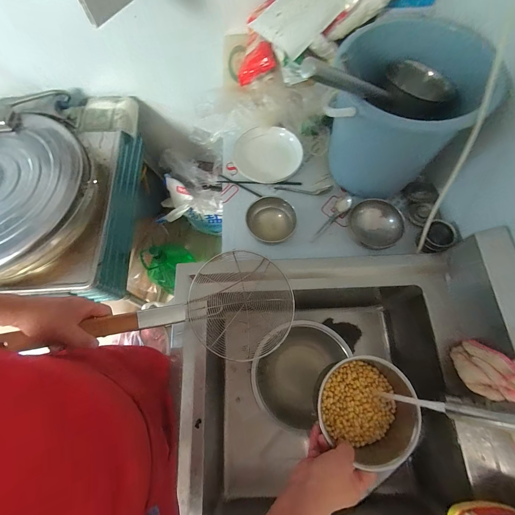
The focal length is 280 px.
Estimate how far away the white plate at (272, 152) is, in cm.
81.1
